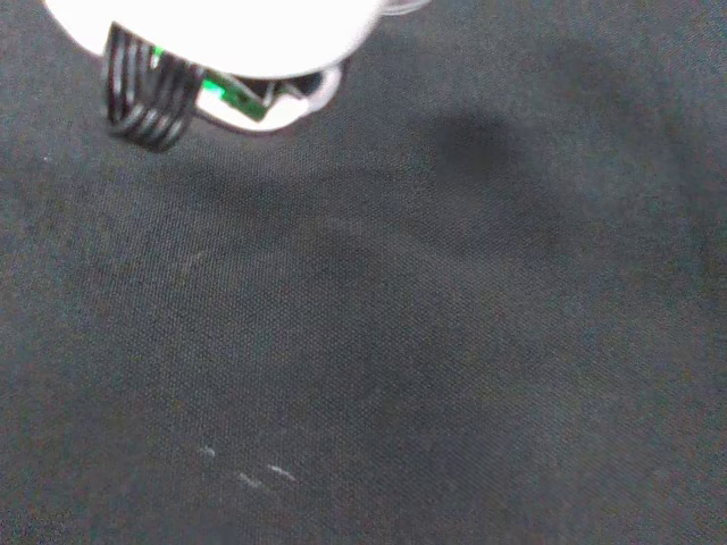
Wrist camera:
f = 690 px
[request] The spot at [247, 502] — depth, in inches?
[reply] Approximately 5.3 inches.
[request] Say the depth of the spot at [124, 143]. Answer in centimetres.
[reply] Approximately 17.1 centimetres.
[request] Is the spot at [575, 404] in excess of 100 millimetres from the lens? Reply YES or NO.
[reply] YES.
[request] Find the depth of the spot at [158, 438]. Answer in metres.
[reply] Approximately 0.140 metres.
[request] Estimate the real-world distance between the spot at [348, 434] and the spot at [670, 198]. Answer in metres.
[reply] Approximately 0.098 metres.
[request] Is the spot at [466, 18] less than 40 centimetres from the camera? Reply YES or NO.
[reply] YES.
